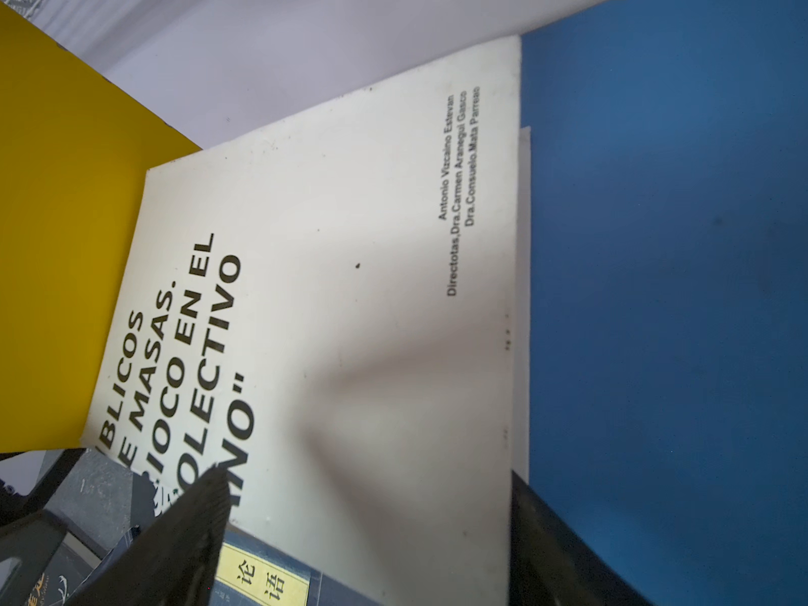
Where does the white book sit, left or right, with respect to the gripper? Left.
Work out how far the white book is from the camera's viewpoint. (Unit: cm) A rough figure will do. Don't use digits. Twelve centimetres.
